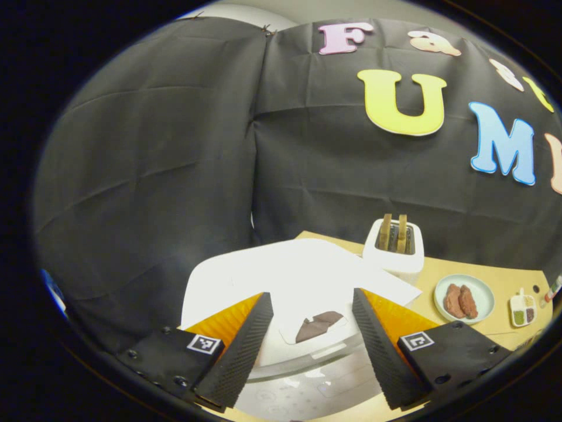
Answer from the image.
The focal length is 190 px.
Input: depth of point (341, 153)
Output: 665 mm.
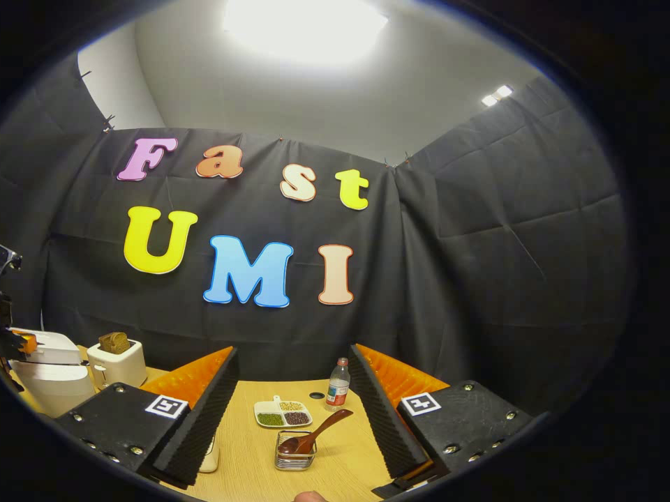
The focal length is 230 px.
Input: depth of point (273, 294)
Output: 885 mm.
